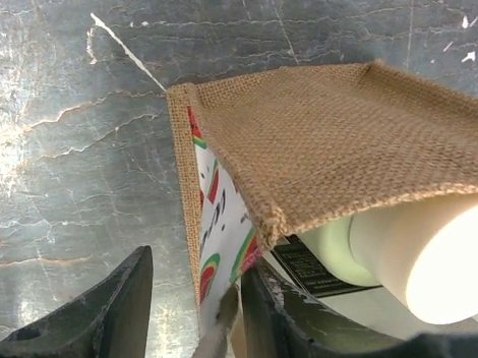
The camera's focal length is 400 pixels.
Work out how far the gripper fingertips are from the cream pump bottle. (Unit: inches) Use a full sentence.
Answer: From the fingertips, the distance to the cream pump bottle comes to 3.2 in.
